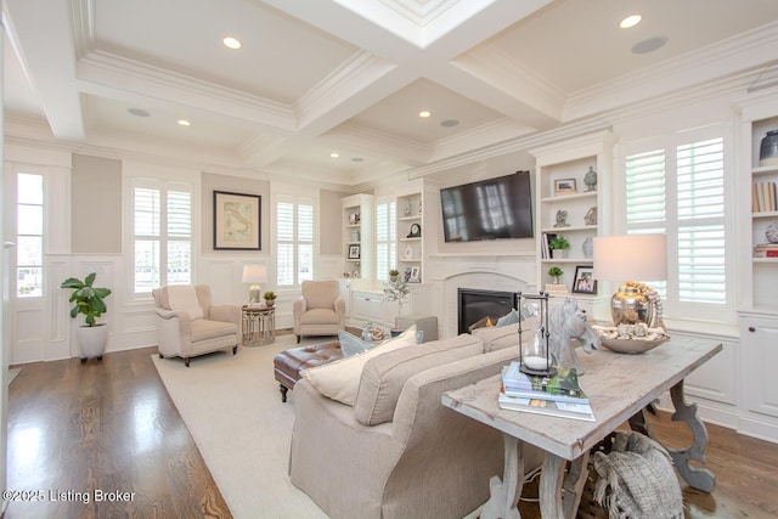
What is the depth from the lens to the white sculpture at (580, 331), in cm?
161.6
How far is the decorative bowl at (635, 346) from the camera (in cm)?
197.6
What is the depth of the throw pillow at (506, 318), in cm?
259.2
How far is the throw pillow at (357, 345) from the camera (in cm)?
220.5
